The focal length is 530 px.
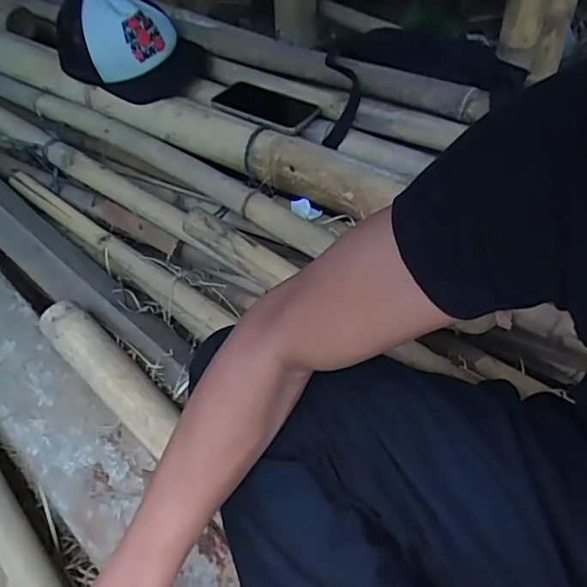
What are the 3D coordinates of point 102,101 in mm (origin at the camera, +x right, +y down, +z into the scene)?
(-322, -323, 885)

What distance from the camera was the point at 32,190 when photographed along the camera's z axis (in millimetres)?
883

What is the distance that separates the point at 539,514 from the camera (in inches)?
15.83

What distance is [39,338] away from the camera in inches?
25.54

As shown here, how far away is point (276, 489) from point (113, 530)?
0.24 m

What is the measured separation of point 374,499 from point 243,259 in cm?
34.3

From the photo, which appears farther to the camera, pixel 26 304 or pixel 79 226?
pixel 79 226

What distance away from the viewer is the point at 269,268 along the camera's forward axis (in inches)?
25.52

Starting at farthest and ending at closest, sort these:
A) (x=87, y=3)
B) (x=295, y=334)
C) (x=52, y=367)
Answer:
1. (x=87, y=3)
2. (x=52, y=367)
3. (x=295, y=334)

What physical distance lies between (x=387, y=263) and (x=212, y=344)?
263 mm

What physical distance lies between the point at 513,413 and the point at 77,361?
450 mm

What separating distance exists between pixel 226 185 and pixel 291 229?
0.428ft

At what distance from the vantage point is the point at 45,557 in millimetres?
537

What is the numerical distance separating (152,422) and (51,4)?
0.93 metres

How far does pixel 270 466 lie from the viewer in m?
0.43

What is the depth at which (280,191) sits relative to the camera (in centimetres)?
77.8

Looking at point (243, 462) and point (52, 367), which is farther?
point (52, 367)

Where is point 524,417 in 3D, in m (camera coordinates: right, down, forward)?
(0.204, 0.109, 0.463)

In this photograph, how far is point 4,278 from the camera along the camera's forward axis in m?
0.69

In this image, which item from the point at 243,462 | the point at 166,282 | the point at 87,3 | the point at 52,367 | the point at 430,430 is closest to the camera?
the point at 243,462

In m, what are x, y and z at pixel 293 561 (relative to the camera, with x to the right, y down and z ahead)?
(0.000, 0.211, 0.413)

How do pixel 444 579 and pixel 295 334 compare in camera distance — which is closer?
pixel 295 334

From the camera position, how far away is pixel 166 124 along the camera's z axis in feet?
2.69
